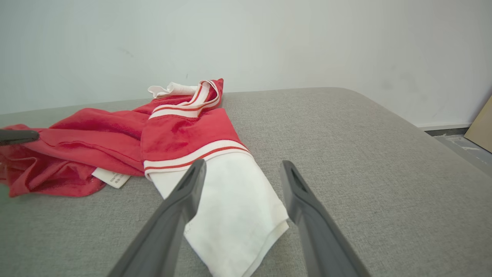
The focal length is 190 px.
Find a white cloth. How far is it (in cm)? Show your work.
Pixel: (235, 229)
Edges: (190, 244), (272, 188)
Apparent size = sqrt((272 - 190)^2 + (244 - 188)^2) = 99 px
Actual size: about 7.8 cm
Distance = focal length * actual size / apparent size = 190 * 7.8 / 99 = 15.0 cm
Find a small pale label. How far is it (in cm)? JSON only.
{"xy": [115, 179], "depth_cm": 19.2}
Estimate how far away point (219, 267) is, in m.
0.134
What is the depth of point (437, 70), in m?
0.688
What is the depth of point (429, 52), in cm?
64.4
